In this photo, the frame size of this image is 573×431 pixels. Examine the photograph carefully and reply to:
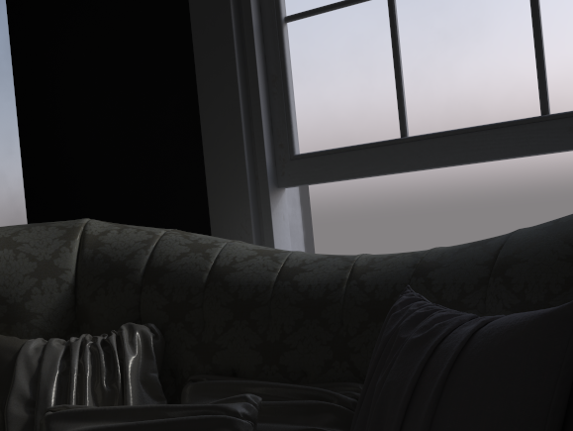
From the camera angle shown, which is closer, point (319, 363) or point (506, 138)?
point (319, 363)

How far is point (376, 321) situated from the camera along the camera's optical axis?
2.05m

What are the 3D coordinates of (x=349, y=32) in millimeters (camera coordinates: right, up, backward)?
(199, 578, -2801)

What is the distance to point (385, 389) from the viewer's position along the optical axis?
5.48 ft

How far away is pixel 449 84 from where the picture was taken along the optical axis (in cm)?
262

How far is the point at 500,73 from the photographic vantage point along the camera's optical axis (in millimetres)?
2538

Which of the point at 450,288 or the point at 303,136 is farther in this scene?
the point at 303,136

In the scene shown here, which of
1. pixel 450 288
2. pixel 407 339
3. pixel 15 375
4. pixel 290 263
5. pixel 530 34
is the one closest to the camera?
pixel 407 339

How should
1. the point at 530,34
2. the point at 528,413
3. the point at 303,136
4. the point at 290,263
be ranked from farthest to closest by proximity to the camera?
the point at 303,136 > the point at 530,34 > the point at 290,263 > the point at 528,413

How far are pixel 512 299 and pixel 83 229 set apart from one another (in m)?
1.31

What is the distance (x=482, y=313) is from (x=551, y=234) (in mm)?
223

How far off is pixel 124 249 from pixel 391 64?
3.25ft

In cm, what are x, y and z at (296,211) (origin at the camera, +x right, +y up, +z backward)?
(4, 1, -327)

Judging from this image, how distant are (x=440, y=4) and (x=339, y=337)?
43.4 inches

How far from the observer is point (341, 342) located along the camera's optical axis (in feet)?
6.85

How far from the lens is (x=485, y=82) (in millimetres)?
2563

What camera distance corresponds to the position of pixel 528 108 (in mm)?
2498

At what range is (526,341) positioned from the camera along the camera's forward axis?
1.48 metres

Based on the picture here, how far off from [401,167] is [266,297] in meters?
0.69

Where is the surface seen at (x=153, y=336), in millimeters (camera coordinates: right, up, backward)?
(-353, -322, -2314)

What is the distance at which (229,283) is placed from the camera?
233 cm

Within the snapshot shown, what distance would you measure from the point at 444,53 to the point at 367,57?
0.26 meters
